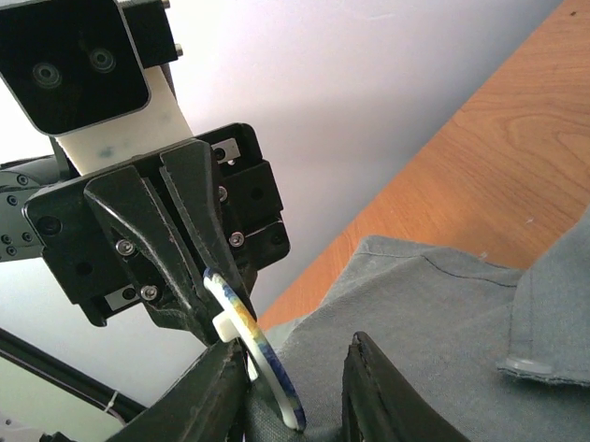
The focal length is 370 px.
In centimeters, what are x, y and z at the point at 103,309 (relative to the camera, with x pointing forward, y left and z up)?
(16.0, 8.5, -3.9)

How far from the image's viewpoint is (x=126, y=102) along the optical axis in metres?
0.131

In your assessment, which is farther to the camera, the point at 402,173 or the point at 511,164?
the point at 402,173

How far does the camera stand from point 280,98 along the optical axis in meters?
0.492

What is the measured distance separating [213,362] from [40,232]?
98 mm

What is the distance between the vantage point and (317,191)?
21.36 inches

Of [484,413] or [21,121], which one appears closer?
[484,413]

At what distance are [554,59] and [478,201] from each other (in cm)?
15.1

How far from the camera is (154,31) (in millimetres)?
128

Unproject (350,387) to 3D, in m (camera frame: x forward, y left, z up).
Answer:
(0.083, -0.013, -0.038)

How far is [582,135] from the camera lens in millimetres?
228

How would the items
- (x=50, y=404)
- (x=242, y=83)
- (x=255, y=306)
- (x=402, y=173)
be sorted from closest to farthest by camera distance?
(x=402, y=173) → (x=242, y=83) → (x=255, y=306) → (x=50, y=404)

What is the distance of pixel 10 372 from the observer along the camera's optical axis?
2.193ft

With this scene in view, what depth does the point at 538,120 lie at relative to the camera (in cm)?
27.5

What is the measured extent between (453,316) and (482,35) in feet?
1.320

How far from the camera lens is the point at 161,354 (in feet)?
2.269

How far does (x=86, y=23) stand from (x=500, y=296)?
0.719 feet

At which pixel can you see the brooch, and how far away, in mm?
[261, 356], 70 mm
